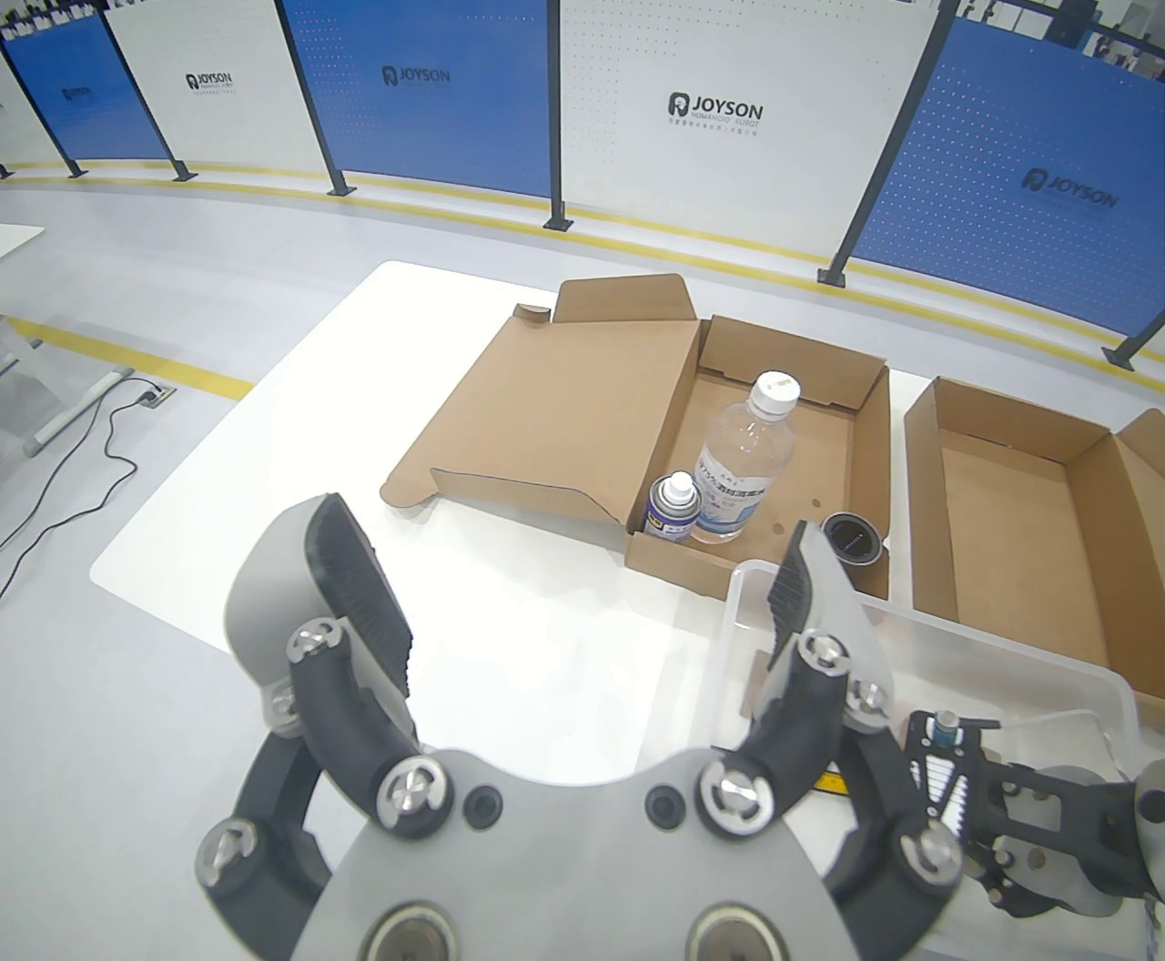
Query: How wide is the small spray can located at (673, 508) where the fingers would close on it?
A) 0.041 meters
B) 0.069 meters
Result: A
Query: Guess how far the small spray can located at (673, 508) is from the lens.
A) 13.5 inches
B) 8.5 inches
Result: A
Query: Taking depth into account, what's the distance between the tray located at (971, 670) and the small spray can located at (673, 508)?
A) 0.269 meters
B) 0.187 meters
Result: A
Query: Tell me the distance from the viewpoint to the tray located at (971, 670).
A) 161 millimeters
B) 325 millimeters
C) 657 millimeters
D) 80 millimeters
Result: B
